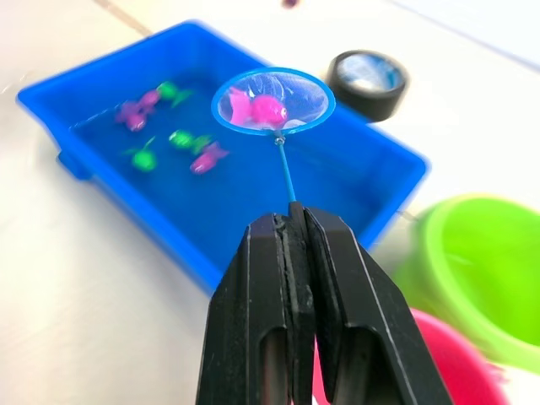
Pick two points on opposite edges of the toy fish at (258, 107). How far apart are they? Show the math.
Actual span ~ 3.5 cm
Edges: (231, 106), (285, 109)
Span in pixels = sqrt((285 - 231)**2 + (109 - 106)**2) = 54 px
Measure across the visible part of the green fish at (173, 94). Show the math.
Actual span ~ 3.2 cm
Edges: (157, 88), (185, 100)
Span in pixels = sqrt((185 - 157)**2 + (100 - 88)**2) = 30 px
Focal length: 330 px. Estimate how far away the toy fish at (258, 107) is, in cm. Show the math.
Depth = focal length * actual span / span in pixels = 330 * 3.5 / 54 = 21.4 cm
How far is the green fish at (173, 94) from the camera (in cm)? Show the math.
Depth = focal length * actual span / span in pixels = 330 * 3.2 / 30 = 35.2 cm
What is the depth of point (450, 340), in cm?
18.2
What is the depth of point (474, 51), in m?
0.529
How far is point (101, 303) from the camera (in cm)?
25.2
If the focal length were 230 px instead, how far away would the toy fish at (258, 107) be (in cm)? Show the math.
Depth = focal length * actual span / span in pixels = 230 * 3.5 / 54 = 14.9 cm
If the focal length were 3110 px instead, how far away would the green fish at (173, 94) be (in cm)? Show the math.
Depth = focal length * actual span / span in pixels = 3110 * 3.2 / 30 = 331.7 cm
